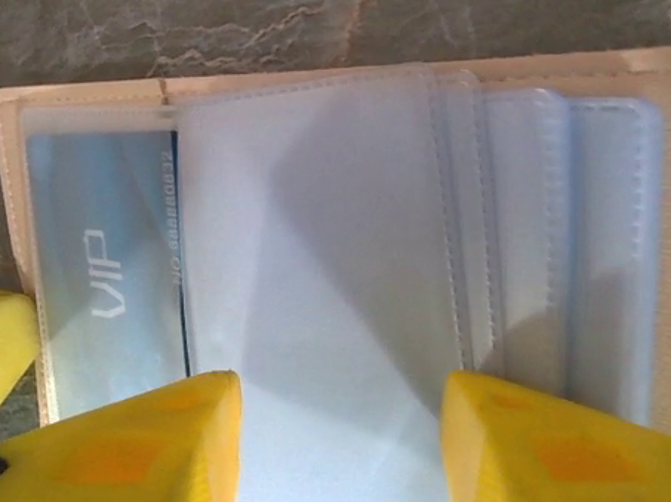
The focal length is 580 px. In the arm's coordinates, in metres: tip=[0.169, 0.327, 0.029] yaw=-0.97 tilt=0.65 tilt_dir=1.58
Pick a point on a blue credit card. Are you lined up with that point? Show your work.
Blue credit card: pixel (102, 187)
Where the gripper would land if it went straight down: (369, 381)
Offset right in the image ≈ -0.063 m
Offset up in the image ≈ 0.031 m
Image right, in the arm's axes = (cos(yaw), sin(yaw)) = (cos(-0.97), sin(-0.97)) = (0.565, -0.825)
Image up, in the arm's axes = (-sin(yaw), cos(yaw)) = (0.825, 0.565)
Move = offset right × image right + offset up × image up = -0.063 × (0.565, -0.825) + 0.031 × (0.825, 0.565) = (-0.010, 0.069) m
Goal = tip + move = (0.169, 0.327) + (-0.010, 0.069) = (0.159, 0.396) m
Distance to move = √((-0.010)² + 0.069²) = 0.070 m
Lined up (within 0.02 m)? 0.070 ≥ 0.02, so no
